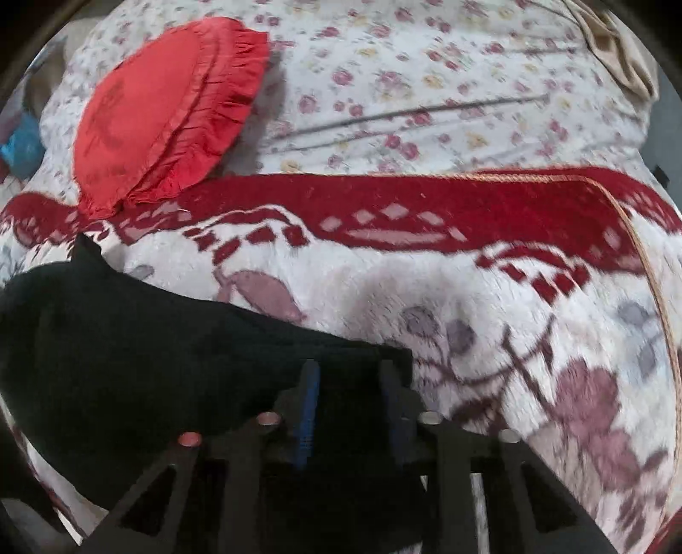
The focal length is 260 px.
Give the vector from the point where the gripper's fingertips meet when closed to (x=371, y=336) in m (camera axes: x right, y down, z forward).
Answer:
(0.015, -0.017, 0.020)

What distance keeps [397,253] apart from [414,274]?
23mm

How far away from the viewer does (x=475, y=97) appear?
24.2cm

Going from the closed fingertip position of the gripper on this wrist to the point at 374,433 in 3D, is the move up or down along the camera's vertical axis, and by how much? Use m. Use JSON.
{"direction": "down", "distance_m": 0.024}

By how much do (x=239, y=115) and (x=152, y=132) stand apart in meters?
0.116

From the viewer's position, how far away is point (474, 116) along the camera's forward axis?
255 millimetres

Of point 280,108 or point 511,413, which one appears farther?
point 280,108

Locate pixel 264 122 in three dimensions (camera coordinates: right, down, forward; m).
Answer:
(-0.108, -0.248, 0.288)

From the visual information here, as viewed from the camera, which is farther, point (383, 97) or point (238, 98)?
point (383, 97)

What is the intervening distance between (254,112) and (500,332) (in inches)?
15.18

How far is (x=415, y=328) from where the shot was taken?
0.151 metres

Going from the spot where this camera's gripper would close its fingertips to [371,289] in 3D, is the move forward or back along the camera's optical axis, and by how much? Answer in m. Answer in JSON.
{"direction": "forward", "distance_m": 0.039}

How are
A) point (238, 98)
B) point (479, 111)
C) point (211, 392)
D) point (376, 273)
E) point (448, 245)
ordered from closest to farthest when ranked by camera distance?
point (211, 392) < point (376, 273) < point (448, 245) < point (238, 98) < point (479, 111)

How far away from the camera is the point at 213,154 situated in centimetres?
25.9

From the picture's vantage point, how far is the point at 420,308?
0.523 ft

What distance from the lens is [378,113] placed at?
274 millimetres

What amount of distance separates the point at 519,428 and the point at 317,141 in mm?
375

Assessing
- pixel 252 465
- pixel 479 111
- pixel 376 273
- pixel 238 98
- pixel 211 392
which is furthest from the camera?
pixel 479 111

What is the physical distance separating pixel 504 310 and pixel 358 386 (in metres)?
0.121

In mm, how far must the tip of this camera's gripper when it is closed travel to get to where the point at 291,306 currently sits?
65

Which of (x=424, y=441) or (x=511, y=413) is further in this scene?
(x=511, y=413)

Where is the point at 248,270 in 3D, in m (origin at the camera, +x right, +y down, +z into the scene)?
(-0.067, -0.022, 0.175)

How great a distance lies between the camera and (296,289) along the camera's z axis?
18.0cm

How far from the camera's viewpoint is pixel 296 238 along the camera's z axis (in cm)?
20.5

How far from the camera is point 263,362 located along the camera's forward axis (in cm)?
12.4

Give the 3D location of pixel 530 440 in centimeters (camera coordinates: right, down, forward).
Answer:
(10.8, 8.0, 10.8)

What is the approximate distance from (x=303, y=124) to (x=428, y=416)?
0.356m
